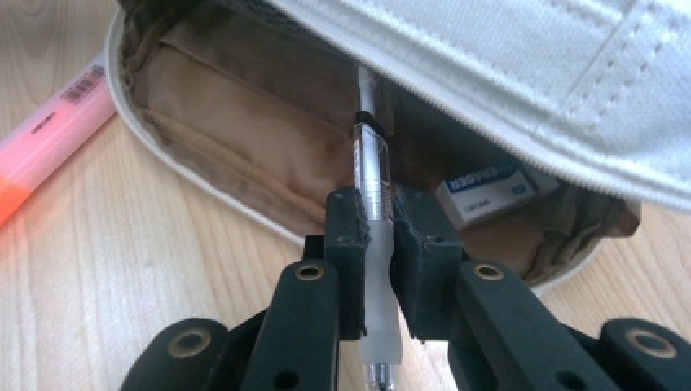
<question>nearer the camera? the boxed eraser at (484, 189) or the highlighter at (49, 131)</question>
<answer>boxed eraser</answer>
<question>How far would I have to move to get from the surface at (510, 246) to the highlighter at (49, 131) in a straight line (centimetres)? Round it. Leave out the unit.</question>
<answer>20</answer>
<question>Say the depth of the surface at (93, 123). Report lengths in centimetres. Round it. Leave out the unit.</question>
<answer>16</answer>
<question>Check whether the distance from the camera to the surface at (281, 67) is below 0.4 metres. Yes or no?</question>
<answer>yes</answer>
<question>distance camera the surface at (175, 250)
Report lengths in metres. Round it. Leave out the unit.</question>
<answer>0.14</answer>
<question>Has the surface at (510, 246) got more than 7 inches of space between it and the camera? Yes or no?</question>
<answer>no</answer>
